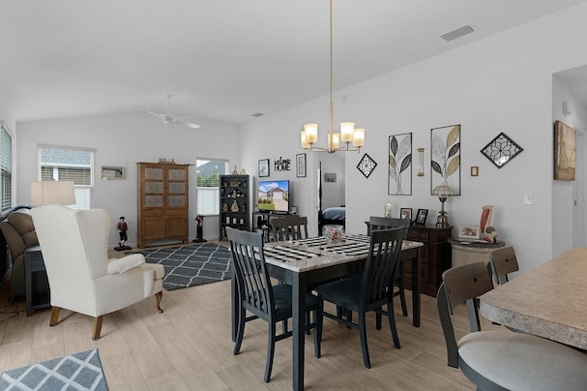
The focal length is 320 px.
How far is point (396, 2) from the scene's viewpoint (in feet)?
9.96

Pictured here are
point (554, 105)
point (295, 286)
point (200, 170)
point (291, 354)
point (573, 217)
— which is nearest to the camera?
point (295, 286)

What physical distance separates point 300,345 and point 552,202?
10.2 feet

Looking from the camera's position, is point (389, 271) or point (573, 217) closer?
point (389, 271)

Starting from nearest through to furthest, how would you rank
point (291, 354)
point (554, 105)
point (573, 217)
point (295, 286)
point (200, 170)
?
1. point (295, 286)
2. point (291, 354)
3. point (554, 105)
4. point (573, 217)
5. point (200, 170)

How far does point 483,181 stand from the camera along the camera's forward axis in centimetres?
390

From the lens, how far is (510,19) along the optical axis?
11.2 ft

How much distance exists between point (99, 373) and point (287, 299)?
140 cm

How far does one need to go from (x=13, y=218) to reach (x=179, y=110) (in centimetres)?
410

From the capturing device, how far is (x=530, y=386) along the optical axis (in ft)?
3.24

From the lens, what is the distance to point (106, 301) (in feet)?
9.14

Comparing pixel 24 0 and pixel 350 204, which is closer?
pixel 24 0

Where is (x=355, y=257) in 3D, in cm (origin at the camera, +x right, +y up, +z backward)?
(45, -46, -239)

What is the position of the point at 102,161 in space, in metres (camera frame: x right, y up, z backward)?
(-3.98, 0.71, -6.68)

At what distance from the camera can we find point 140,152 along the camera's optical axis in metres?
7.13

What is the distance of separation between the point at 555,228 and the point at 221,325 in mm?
3596

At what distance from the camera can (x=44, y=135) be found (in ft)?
19.8

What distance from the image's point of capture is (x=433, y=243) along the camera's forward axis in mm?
3847

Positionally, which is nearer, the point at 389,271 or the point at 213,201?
the point at 389,271

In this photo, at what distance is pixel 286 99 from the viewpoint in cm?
619

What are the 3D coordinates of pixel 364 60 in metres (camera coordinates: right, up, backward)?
(0.95, 1.83, -4.41)

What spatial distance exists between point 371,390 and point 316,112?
5.01m

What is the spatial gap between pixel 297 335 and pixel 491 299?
137 centimetres
